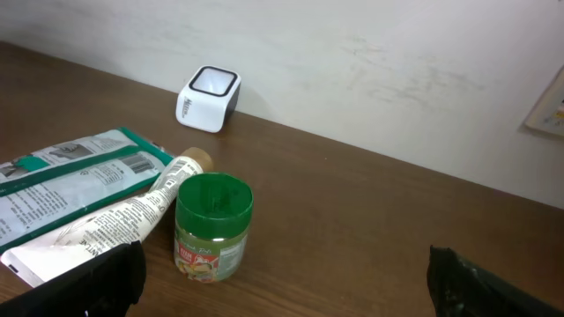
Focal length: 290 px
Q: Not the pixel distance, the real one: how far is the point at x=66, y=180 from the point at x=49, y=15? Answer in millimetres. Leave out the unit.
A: 564
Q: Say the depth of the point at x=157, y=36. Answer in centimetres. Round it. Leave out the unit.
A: 62
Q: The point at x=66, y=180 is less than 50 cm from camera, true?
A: Yes.
